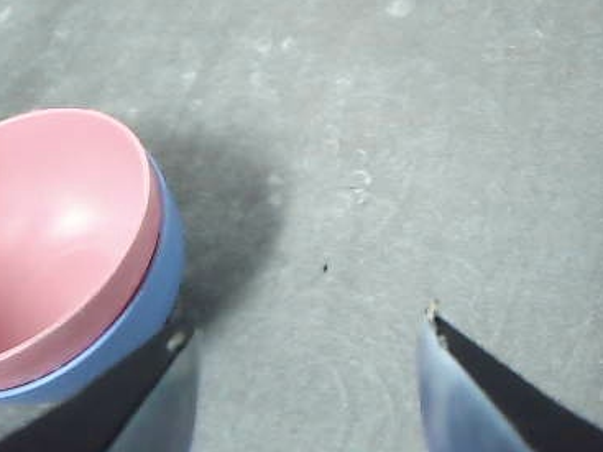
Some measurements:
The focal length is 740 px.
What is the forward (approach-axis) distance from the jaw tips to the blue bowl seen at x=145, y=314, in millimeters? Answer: 170
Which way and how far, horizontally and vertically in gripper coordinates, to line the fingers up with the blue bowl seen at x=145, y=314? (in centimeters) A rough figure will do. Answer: 7 to the left; 10 down
